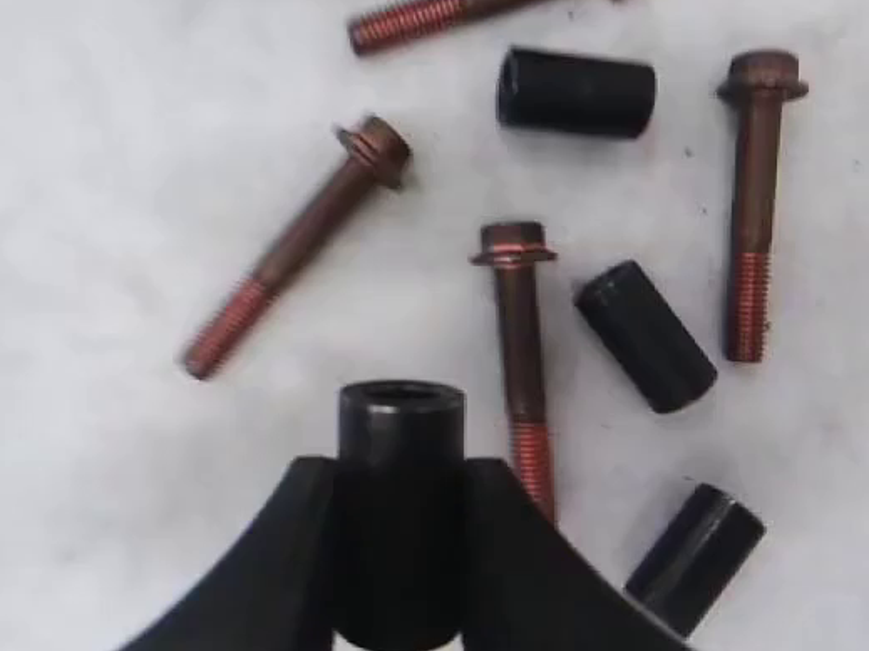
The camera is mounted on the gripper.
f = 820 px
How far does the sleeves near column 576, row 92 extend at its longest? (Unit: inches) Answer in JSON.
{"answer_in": 1.4}
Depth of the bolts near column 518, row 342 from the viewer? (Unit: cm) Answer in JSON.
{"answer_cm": 19.4}
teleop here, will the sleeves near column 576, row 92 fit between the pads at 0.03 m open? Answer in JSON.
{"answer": true}
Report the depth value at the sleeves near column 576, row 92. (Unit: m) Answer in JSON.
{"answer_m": 0.188}
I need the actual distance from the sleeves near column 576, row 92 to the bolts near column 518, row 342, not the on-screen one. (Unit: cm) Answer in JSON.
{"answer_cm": 5.9}
